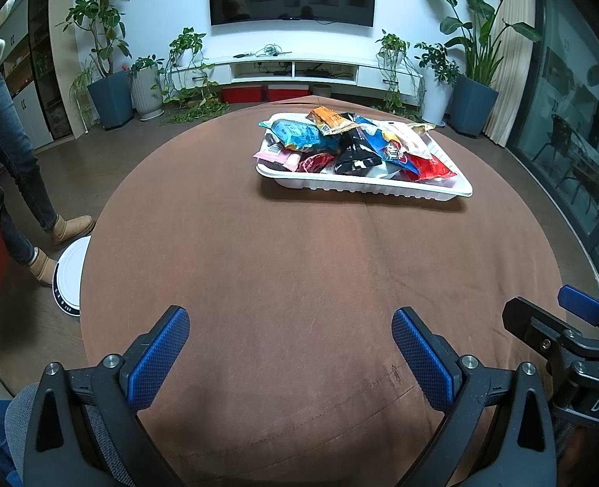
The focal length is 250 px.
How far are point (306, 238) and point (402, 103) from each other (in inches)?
88.27

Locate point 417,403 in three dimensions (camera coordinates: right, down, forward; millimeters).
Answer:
(85, 114, 134)

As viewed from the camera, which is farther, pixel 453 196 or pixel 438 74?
pixel 438 74

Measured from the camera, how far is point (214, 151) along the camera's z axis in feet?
1.115

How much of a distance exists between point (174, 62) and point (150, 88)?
33.0 centimetres

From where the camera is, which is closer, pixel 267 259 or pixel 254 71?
pixel 267 259

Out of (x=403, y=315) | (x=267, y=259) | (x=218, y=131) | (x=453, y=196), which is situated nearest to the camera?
(x=403, y=315)

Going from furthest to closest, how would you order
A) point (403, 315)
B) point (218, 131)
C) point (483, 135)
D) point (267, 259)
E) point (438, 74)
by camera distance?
point (483, 135)
point (438, 74)
point (218, 131)
point (267, 259)
point (403, 315)

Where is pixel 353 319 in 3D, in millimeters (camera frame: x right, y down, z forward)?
(41, 57, 177)

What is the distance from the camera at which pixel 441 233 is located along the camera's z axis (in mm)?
244

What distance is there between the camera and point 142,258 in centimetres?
20.3

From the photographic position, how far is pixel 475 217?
27.0 cm

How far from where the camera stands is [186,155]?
33.2cm

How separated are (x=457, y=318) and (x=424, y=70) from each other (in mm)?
2454

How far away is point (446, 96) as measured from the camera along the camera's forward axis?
169.8cm

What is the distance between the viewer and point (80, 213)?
39.84 inches

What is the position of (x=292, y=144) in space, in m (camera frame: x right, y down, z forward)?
(-0.007, -0.108, 0.254)

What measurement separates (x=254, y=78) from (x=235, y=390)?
2270 mm

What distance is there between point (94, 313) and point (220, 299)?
4.93 inches

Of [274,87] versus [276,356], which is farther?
[274,87]

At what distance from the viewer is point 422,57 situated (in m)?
1.589

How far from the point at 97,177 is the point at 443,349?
193.9 cm

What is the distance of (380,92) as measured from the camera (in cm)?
186.6
